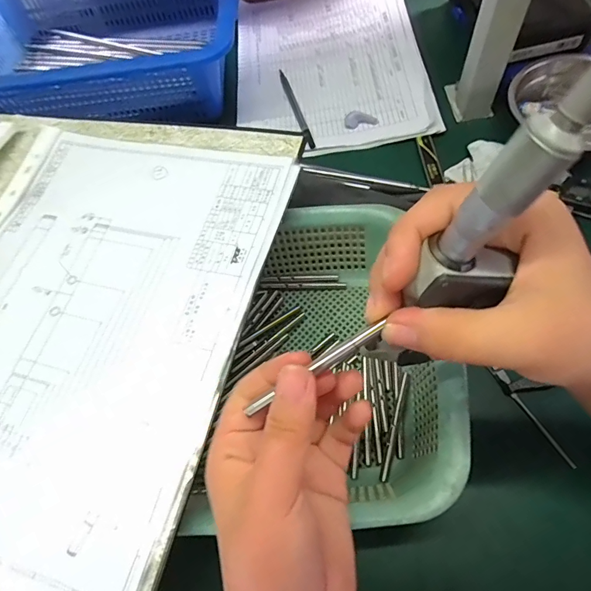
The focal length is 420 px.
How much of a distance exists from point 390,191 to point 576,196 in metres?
0.167

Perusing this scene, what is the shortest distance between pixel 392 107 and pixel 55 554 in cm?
48.9

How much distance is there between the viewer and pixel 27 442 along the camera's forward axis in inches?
9.97

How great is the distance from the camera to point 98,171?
1.119ft

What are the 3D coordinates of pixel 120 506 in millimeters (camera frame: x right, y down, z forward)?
(-95, 115, 230)

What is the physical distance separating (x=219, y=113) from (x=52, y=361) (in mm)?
339

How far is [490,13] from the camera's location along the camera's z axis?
1.206 ft

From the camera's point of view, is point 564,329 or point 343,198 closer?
point 564,329

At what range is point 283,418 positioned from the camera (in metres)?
0.177

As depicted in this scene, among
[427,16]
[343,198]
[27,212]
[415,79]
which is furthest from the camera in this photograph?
[427,16]

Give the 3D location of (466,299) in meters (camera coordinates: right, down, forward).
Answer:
(0.067, 0.001, 0.166)

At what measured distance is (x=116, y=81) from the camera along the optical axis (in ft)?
1.425

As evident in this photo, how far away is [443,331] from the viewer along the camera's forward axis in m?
0.161

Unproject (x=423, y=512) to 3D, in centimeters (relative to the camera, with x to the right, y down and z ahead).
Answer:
(7.1, 12.0, 23.4)

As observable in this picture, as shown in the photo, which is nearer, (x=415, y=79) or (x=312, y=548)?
(x=312, y=548)

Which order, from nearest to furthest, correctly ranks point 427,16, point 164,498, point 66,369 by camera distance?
1. point 164,498
2. point 66,369
3. point 427,16

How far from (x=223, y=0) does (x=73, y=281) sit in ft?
1.089

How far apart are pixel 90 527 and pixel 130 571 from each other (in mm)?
33

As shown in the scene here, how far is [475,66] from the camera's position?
0.410 meters

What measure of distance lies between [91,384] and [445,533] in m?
0.263

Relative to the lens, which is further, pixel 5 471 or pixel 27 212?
pixel 27 212

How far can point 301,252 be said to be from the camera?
0.365 metres

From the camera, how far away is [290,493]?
16.7cm
